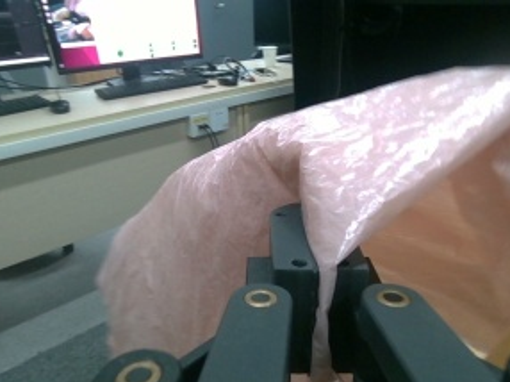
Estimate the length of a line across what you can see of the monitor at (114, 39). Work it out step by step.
Actual size ≈ 60.2 cm
Opposite edges: (49, 39), (200, 39)
Apparent size = 200 - 49 = 151 px
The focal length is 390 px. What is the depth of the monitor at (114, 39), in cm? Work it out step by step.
Depth = focal length · actual size / apparent size = 390 · 60.2 / 151 = 155.5 cm
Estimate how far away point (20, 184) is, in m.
1.155
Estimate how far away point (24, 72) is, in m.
1.546
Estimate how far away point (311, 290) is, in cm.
8.3
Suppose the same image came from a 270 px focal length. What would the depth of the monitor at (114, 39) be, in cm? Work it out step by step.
Depth = focal length · actual size / apparent size = 270 · 60.2 / 151 = 107.6 cm
